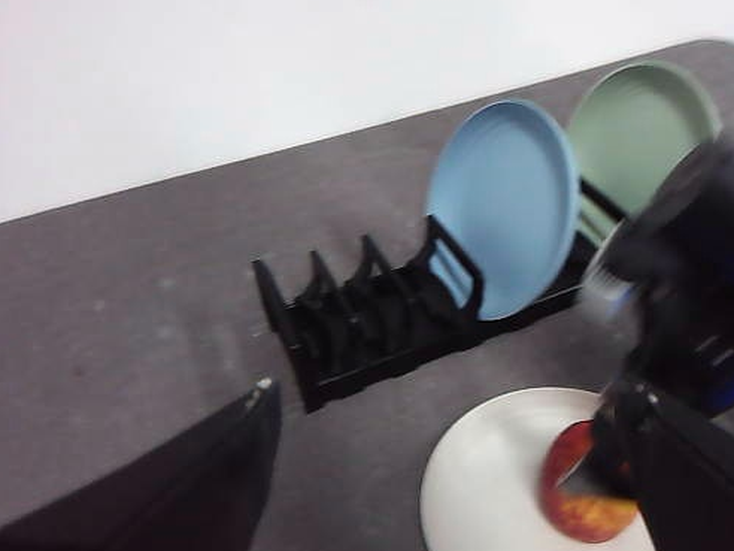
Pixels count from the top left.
Along the tool's pointing axis, how far past the tip is the apple?
Answer:
Around 24.8cm.
What lateral and vertical jog brings the TCP onto the line toward the apple?
Answer:
Right 9.0cm, then down 24.3cm.
